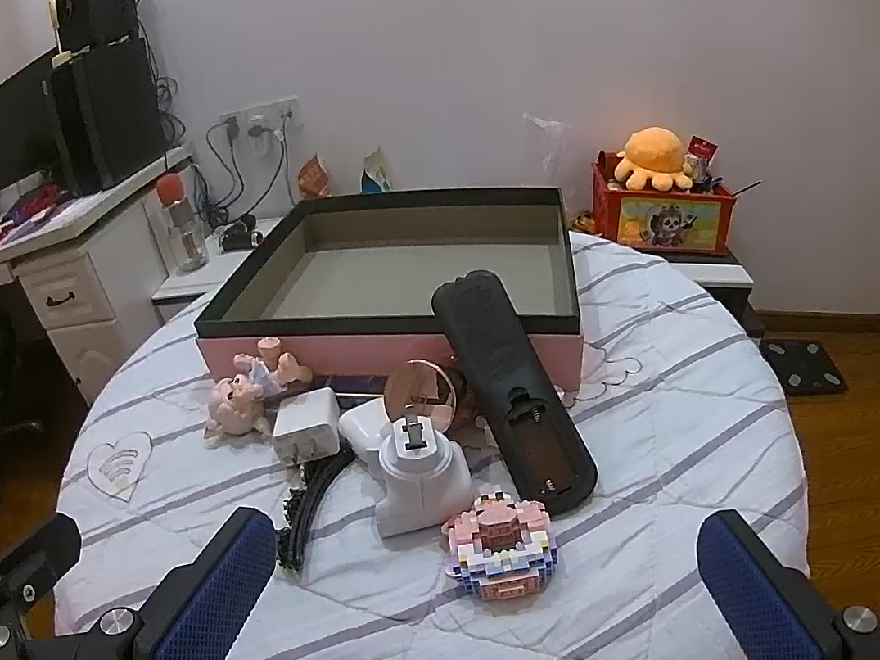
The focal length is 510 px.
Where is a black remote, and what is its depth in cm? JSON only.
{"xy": [540, 444], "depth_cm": 27.5}
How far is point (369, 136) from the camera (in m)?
1.212
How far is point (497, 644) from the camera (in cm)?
21.0
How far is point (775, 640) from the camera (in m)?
0.070
